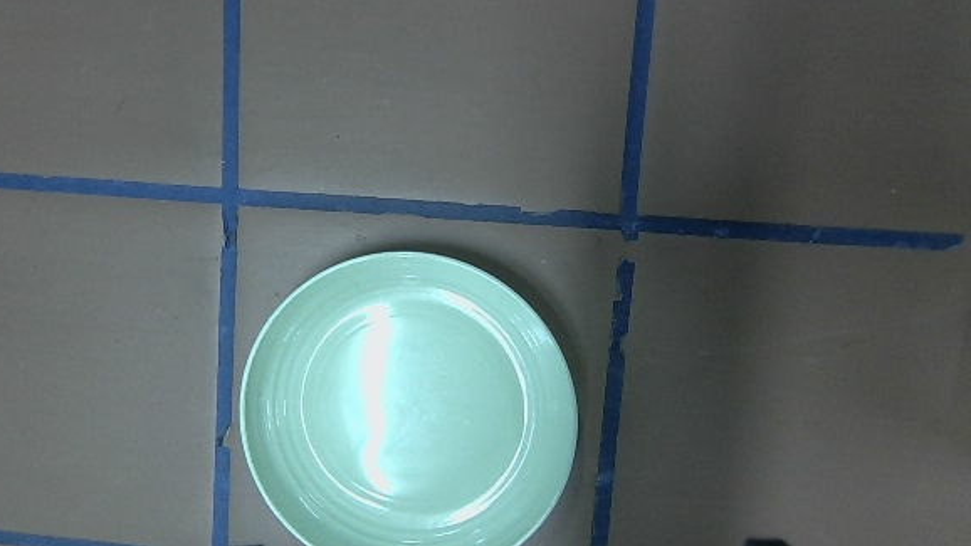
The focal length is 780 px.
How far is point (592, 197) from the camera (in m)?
0.461
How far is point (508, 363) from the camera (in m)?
0.474
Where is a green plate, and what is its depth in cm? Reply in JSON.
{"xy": [409, 414], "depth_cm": 48.5}
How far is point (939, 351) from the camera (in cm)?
45.4
